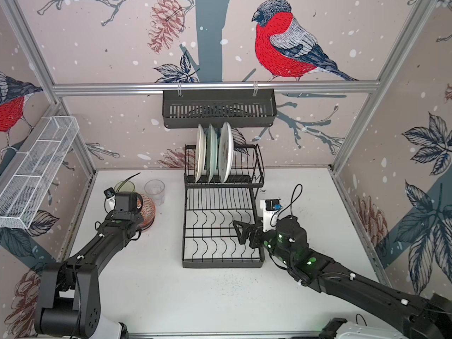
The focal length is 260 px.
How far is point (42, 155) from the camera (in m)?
0.85
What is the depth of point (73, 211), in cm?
113.9
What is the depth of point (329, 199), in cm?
112.1
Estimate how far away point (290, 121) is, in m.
1.10
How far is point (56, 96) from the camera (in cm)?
95.1
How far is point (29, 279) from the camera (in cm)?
83.8
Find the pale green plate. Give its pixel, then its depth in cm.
(211, 144), 78.0 cm
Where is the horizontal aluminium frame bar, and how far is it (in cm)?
(58, 88), 94.4 cm
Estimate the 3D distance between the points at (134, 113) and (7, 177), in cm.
52.5
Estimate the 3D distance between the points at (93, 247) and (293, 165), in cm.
103.6
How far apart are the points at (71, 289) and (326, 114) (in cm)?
108.7
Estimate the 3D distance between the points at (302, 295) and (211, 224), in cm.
40.0
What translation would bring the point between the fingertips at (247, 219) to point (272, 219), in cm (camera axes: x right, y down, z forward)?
4.4, -1.4, -13.2
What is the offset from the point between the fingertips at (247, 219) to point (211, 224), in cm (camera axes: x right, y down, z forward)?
-10.7, 4.1, 19.1
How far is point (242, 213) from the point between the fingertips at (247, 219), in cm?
22.3
